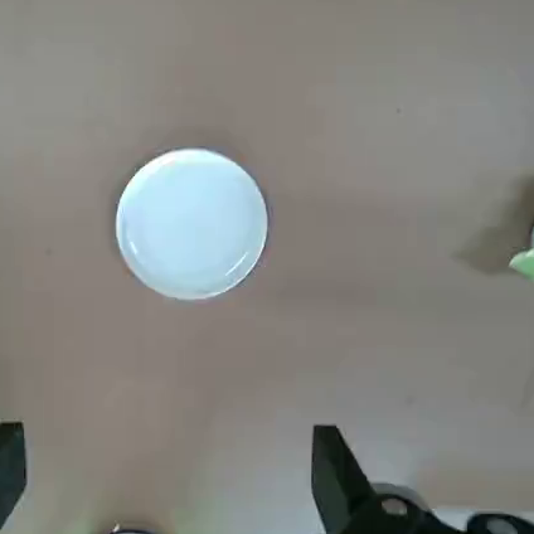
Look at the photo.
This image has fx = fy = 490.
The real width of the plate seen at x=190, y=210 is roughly 186 millimetres.
